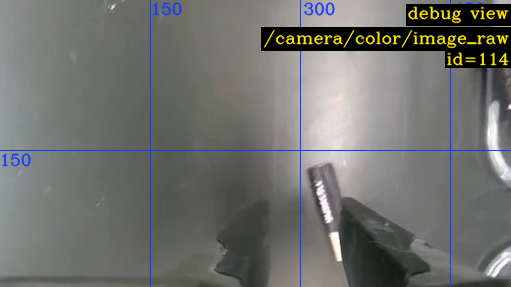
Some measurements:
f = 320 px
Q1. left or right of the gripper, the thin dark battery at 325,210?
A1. right

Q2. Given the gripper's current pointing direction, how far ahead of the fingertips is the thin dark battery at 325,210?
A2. About 0.037 m along the axis.

